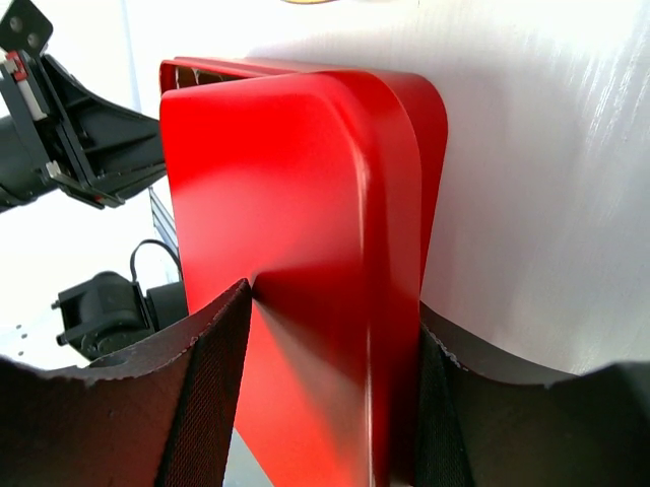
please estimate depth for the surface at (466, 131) 139 mm
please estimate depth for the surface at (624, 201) 104 mm
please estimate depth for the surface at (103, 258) 729 mm
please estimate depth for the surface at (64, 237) 680 mm
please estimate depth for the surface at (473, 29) 129 mm
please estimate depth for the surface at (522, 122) 122 mm
